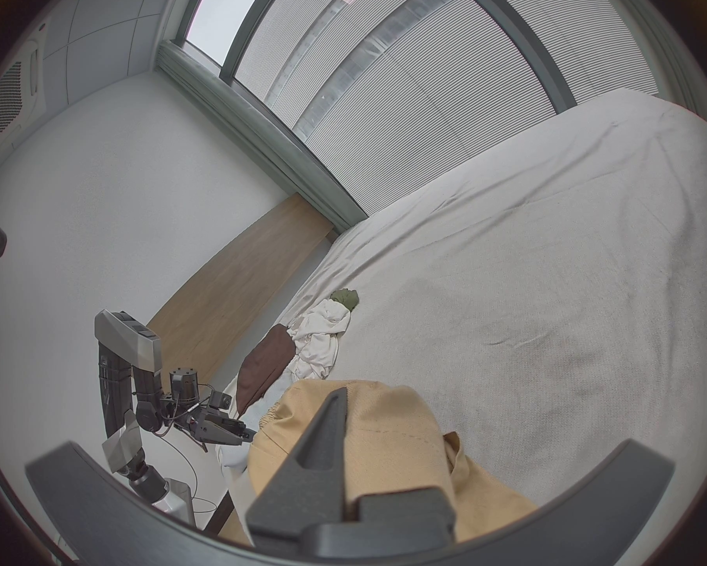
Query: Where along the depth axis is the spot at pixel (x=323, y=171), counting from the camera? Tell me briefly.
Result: Roughly 1.25 metres from the viewpoint.
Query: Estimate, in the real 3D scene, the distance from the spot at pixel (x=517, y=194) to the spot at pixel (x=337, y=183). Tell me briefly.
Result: Straight line: 1.16 metres.
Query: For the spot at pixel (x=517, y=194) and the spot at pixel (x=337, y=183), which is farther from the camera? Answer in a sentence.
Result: The spot at pixel (x=337, y=183), it's more distant.
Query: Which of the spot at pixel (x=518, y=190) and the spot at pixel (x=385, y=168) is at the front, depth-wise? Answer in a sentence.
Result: The spot at pixel (x=518, y=190) is in front.
